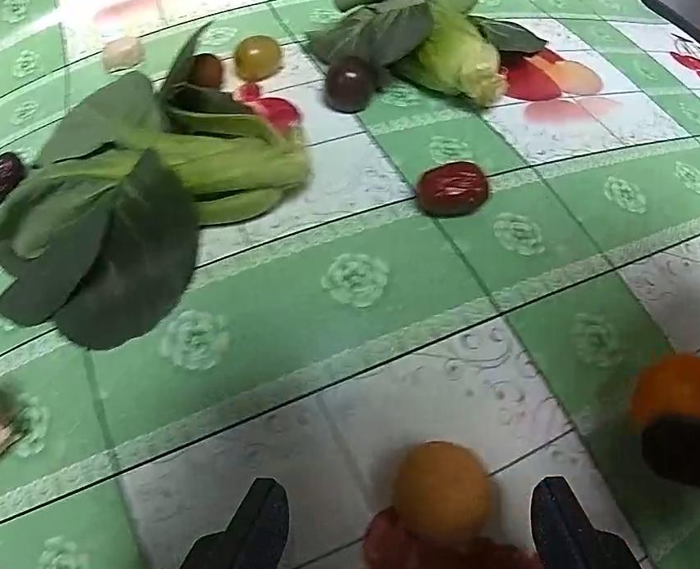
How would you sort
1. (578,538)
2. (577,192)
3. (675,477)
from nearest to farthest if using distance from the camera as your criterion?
(578,538)
(675,477)
(577,192)

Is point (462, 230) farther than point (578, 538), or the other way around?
point (462, 230)

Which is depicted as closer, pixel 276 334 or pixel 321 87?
pixel 276 334

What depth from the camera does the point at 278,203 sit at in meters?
0.196

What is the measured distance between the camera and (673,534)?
123 mm

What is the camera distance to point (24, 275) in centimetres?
16.4

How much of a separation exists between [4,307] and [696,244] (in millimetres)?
300

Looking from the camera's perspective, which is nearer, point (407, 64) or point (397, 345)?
point (397, 345)

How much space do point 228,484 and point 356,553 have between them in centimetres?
4.2

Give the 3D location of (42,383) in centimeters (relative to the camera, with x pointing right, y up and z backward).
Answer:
(-10.9, -3.0, -15.1)

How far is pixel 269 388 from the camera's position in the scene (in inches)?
5.97

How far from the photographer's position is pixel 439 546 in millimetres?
123

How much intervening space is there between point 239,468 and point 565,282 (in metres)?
0.133

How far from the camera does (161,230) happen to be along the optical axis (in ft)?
0.546

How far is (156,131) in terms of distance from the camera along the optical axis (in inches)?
7.16

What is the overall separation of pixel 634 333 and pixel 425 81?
0.154m

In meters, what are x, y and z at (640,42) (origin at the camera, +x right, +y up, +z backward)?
(0.220, 0.202, -0.319)

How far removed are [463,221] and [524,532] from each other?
0.384ft

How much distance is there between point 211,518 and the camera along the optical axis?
129 mm

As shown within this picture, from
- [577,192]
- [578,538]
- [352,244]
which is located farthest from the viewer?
[577,192]

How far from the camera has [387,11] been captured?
0.747 ft

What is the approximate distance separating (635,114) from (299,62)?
0.638 feet

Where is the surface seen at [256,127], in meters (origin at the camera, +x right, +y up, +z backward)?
(-0.036, 0.059, -0.181)
